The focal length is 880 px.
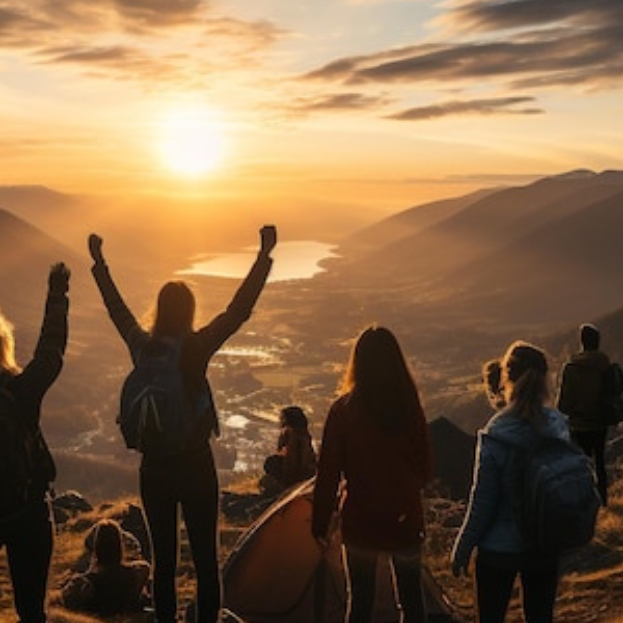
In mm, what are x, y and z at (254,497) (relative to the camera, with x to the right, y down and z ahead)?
(-1358, 4415, 20629)

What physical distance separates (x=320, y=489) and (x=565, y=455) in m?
2.12

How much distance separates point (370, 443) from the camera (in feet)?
24.1

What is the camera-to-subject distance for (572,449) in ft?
21.2

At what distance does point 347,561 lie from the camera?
773cm

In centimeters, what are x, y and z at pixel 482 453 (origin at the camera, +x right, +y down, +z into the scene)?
(122, 104, 648)

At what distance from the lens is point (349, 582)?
7786 millimetres

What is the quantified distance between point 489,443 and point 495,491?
0.34m

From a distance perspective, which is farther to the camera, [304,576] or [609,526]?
[609,526]

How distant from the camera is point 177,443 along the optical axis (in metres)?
7.51

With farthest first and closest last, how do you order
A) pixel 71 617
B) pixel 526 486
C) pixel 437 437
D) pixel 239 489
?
pixel 437 437 → pixel 239 489 → pixel 71 617 → pixel 526 486

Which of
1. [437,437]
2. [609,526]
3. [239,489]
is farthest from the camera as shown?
[437,437]

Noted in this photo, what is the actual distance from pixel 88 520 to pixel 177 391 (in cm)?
1349

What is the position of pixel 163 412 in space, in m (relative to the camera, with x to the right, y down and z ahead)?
(-1.27, 0.87, 7.42)

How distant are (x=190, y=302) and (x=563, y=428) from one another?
3292 millimetres

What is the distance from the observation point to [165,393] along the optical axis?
7.45m

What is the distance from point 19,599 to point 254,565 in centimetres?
449

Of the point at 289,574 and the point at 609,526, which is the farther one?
the point at 609,526

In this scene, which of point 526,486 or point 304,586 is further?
point 304,586

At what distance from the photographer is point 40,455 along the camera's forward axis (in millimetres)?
6782

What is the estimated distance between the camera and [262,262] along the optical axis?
8033mm

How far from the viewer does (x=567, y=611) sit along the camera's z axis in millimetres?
11188

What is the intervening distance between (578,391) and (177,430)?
286 inches
